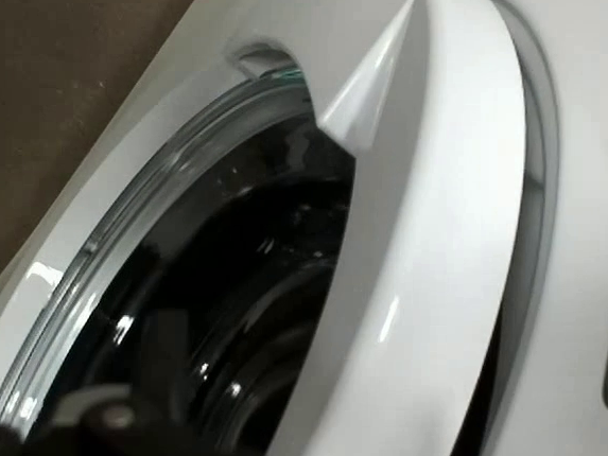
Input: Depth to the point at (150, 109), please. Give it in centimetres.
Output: 48.5cm
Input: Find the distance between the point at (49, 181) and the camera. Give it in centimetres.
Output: 82.8cm
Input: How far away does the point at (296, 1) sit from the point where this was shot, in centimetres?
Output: 37.5cm
